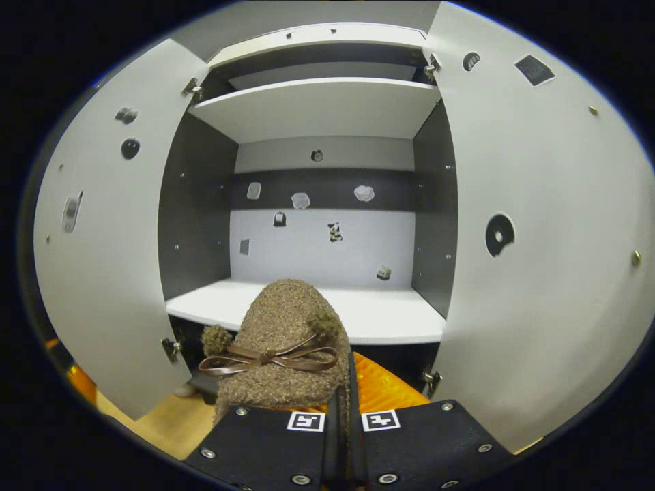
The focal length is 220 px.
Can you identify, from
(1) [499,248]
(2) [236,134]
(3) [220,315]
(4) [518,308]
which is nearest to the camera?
(4) [518,308]

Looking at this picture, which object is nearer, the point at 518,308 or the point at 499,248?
the point at 518,308

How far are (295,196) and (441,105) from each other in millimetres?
415

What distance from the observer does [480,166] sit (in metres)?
0.178

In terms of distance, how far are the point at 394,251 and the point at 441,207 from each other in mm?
211

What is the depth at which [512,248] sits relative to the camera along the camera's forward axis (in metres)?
0.138

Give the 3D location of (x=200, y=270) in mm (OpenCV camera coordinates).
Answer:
(-297, 64, 443)

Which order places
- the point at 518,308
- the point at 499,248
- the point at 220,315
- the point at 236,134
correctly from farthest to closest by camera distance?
1. the point at 236,134
2. the point at 220,315
3. the point at 499,248
4. the point at 518,308

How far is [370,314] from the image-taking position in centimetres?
34.2

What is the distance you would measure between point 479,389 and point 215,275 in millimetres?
588

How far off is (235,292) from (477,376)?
47.0 centimetres

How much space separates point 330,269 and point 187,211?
0.378 metres

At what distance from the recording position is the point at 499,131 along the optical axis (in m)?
0.131

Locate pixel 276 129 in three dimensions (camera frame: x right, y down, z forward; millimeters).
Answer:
(-132, -334, 465)

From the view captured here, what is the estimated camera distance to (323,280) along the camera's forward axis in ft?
1.815

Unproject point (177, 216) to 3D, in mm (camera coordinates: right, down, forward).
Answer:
(-299, -67, 353)

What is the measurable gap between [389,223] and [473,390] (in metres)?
0.449

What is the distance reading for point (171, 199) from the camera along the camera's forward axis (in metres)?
0.327

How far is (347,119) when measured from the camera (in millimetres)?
419

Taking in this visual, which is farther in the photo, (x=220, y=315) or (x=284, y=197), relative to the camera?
(x=284, y=197)

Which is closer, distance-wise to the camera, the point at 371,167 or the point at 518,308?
the point at 518,308

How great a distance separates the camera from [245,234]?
563 millimetres

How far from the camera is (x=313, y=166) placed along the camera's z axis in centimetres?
52.5
